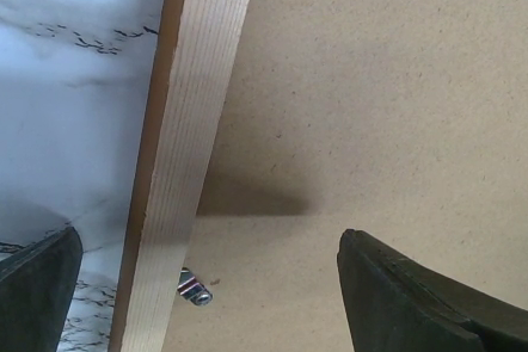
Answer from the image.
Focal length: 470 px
> Approach-axis distance from fingertips to the brown backing board at (419, 93), please. (in cm)
3.7 cm
> How much lateral travel brings the tool tip in line with the brown backing board at (419, 93) in cm?
6.8 cm right
> What's the horizontal offset of the small metal clip from the tool tip in this view in cm?
0.7 cm left
